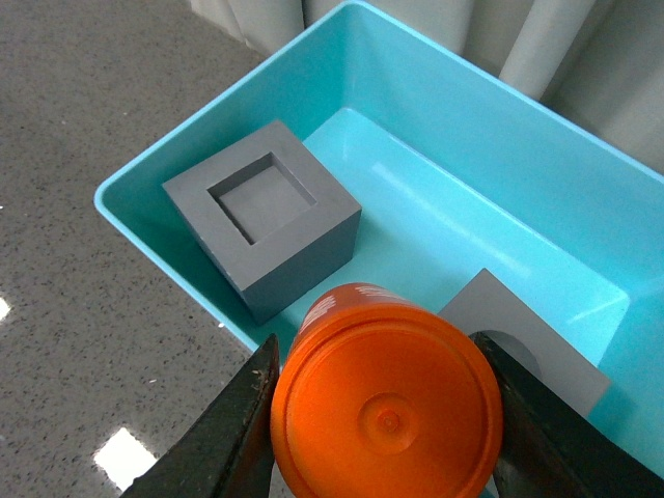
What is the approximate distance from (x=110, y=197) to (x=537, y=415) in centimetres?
23.9

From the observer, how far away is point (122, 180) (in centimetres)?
23.7

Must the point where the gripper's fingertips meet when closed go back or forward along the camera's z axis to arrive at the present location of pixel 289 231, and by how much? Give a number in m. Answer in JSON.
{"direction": "forward", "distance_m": 0.147}

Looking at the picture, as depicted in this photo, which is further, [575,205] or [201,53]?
[201,53]

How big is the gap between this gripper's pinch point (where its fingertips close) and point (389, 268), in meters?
0.23

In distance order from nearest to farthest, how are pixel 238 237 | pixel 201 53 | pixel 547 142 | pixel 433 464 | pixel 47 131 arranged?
pixel 433 464 → pixel 238 237 → pixel 547 142 → pixel 47 131 → pixel 201 53

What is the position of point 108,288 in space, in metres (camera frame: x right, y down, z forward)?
(-0.171, 0.027, 0.313)

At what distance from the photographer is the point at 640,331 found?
28.5cm

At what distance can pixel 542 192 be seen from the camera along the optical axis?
12.30 inches

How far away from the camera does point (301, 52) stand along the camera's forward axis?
0.976ft

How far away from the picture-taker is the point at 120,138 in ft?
1.22

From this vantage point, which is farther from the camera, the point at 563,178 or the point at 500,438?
the point at 563,178

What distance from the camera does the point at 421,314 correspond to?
8.0 cm

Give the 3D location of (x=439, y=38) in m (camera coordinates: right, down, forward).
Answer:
(0.077, -0.155, 0.295)

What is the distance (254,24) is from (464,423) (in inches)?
15.48

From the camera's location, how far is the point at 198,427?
0.222 ft

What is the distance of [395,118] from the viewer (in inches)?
14.34

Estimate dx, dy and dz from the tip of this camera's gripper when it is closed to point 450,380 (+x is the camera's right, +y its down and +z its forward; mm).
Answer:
(15, 1, -22)

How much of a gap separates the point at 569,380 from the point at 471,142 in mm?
190

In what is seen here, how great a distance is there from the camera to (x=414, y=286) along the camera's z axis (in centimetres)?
32.1

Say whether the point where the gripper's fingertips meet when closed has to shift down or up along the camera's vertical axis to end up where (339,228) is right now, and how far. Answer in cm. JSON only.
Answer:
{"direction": "up", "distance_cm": 3.8}

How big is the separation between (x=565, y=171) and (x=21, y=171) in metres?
0.44

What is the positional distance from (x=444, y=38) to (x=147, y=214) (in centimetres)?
23.8

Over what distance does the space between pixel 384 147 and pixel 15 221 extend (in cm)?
31.7

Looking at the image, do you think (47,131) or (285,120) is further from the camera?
(47,131)

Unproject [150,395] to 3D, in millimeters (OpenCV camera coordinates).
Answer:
(-125, 98, 283)

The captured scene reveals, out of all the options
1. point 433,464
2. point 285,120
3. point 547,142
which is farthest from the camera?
point 285,120
